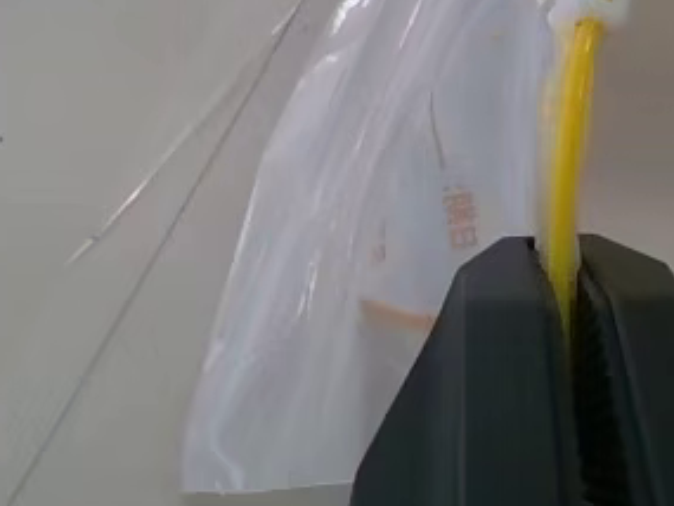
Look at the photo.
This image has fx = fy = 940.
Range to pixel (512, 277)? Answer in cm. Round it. It's about 8 centimeters away.
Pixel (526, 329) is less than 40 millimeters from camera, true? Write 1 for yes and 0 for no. 0
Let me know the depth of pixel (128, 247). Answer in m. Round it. Pixel (128, 247) sits about 0.25 meters away.
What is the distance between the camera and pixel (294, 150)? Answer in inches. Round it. Pixel (294, 150) sits about 9 inches away.
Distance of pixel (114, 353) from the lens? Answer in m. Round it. Somewhere near 0.23 meters.
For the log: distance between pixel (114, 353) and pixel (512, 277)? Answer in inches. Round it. Roughly 7 inches.
